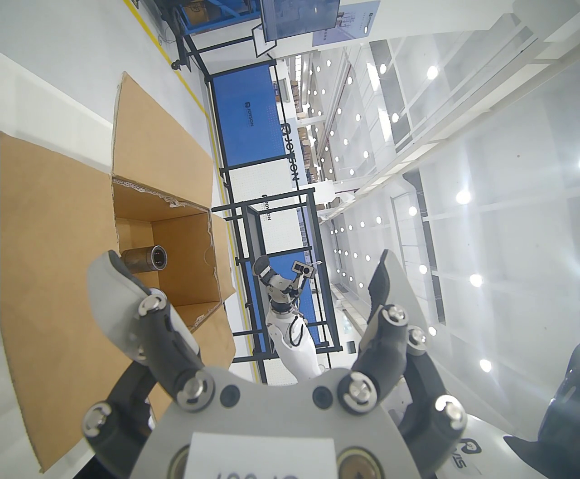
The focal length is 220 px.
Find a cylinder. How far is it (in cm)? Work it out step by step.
Pixel: (143, 258)
Edges: (142, 247), (146, 272)
Size in the image = √((146 − 142)² + (272 − 247)²) = 25 px
Physical size ≈ 5.0 cm
Distance = focal length × physical size / size in the image = 220 × 5.0 / 25 = 44.0 cm
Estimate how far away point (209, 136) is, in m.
3.091
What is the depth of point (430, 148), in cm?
400.2
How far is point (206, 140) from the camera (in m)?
2.958
